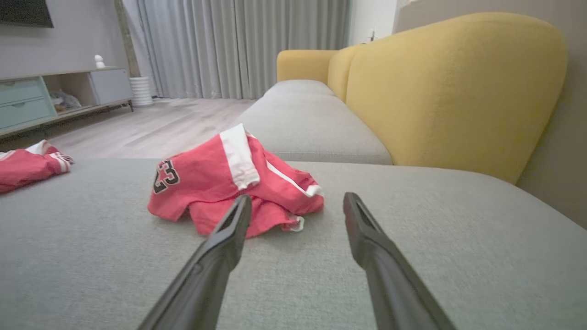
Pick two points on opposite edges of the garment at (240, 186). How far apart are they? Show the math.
True span ≈ 16.9 cm
Edges: (170, 158), (306, 213)
Span in the image = √((306 - 170)² + (213 - 158)²) = 147 px
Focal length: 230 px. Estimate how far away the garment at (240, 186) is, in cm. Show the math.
Depth = focal length · true span / span in the image = 230 · 16.9 / 147 = 26.4 cm
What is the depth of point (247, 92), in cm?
355.4
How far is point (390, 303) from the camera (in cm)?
6.3
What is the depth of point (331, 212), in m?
0.30
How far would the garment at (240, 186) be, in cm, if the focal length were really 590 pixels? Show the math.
Depth = focal length · true span / span in the image = 590 · 16.9 / 147 = 67.8 cm
